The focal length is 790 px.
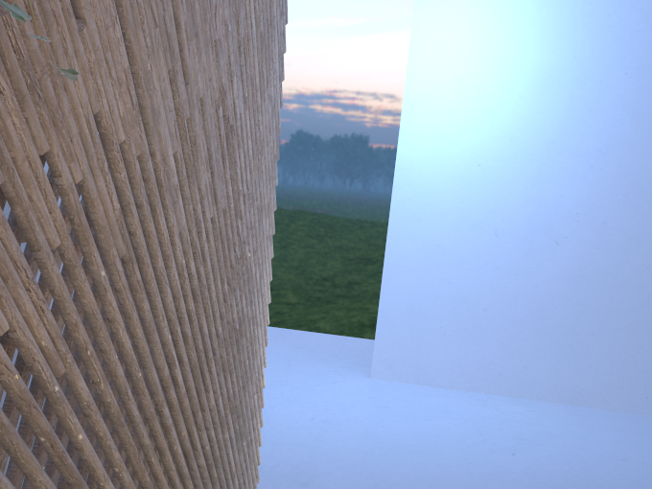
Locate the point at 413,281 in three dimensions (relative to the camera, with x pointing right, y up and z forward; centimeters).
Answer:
(91, -37, 871)

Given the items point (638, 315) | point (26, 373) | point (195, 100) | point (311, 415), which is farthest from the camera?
point (638, 315)

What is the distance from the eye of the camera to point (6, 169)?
1.28 metres

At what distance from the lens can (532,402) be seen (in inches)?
331

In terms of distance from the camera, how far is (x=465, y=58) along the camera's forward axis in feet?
28.1

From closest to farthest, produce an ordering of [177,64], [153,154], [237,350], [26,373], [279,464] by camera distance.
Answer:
[26,373] → [153,154] → [177,64] → [237,350] → [279,464]

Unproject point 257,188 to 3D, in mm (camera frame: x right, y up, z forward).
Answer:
(-291, 212, 3729)

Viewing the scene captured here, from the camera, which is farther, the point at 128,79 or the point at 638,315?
the point at 638,315

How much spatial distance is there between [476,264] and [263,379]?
4.65 meters

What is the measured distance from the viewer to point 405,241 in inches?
343

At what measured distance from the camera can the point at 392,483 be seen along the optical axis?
17.7ft

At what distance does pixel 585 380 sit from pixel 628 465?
6.84 feet

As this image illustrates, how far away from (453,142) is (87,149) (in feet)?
23.7

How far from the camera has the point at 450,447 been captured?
6431 mm

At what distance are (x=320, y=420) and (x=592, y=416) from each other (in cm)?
298

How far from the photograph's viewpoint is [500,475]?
229 inches

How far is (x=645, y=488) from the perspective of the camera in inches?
229

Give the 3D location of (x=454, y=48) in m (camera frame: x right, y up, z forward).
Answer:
(1.18, 1.65, 8.58)

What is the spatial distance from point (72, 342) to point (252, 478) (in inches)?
108

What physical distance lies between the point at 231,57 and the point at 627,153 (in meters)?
6.18

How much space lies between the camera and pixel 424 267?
8.69 metres

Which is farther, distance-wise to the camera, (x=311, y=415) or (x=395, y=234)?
(x=395, y=234)
